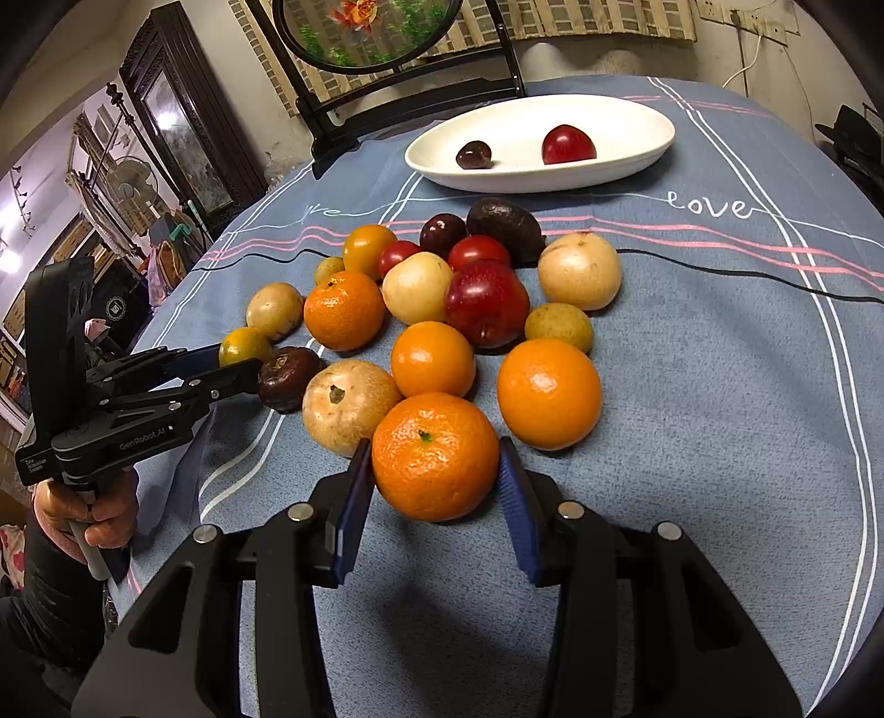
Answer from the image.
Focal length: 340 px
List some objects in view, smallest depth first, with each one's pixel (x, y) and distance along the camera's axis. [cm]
1. orange fruit: [435, 455], 9.7 cm
2. orange fruit: [550, 392], 10.0 cm
3. beige round fruit: [566, 323], 12.6 cm
4. orange fruit: [430, 355], 12.8 cm
5. beige round fruit: [344, 404], 13.2 cm
6. beige round fruit: [583, 271], 13.5 cm
7. beige round fruit: [414, 290], 16.0 cm
8. dark purple fruit: [283, 380], 16.5 cm
9. red tomato: [470, 249], 16.8 cm
10. orange fruit: [343, 312], 16.8 cm
11. red tomato: [564, 143], 18.8 cm
12. red tomato: [395, 253], 19.1 cm
13. dark purple fruit: [439, 235], 19.3 cm
14. orange fruit: [362, 249], 20.5 cm
15. beige round fruit: [275, 310], 21.0 cm
16. beige round fruit: [329, 266], 21.8 cm
17. white oval plate: [629, 137], 23.0 cm
18. dark purple fruit: [474, 154], 24.6 cm

